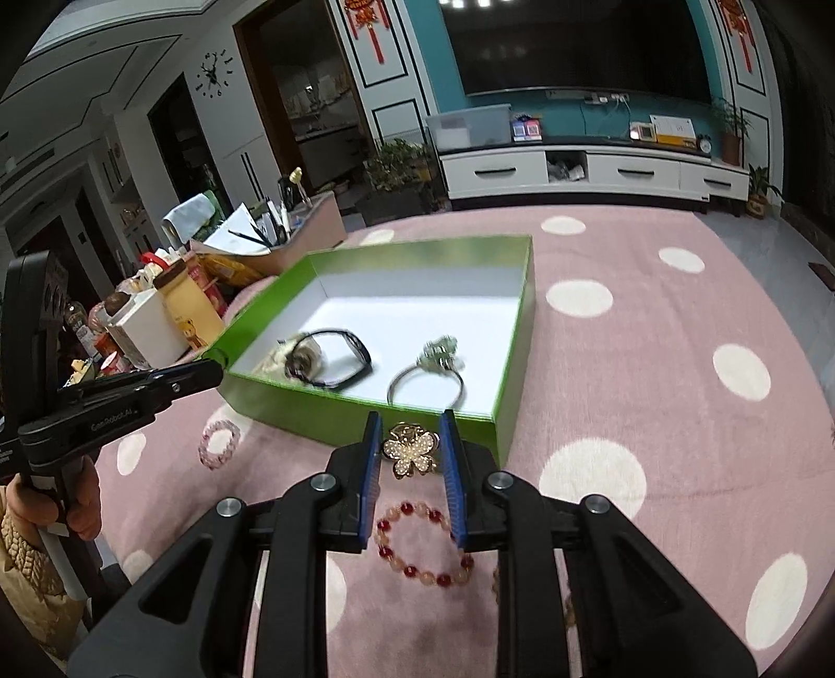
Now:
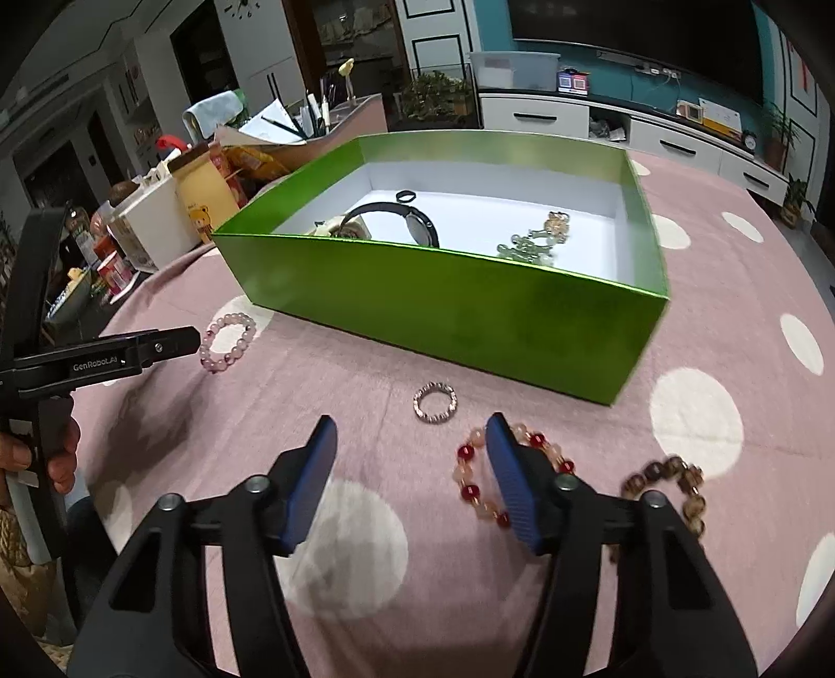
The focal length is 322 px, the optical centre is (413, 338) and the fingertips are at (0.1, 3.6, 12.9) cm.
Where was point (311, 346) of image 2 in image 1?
[280, 449]
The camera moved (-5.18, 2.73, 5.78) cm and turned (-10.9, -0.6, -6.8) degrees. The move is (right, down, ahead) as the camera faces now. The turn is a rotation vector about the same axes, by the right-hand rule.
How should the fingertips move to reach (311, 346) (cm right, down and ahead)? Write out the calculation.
In image 1: (280, 449)
Lens distortion: too large to triangulate
Depth by eye: about 20.2 cm
Right of the camera: about -6.6 cm
Down from the camera: about 0.5 cm
Offset = (right, down, depth) - fingertips = (-6.6, 0.5, 20.2) - (0.1, 3.6, 12.9) = (-6.7, -3.1, 7.3) cm
Between the fingers? no
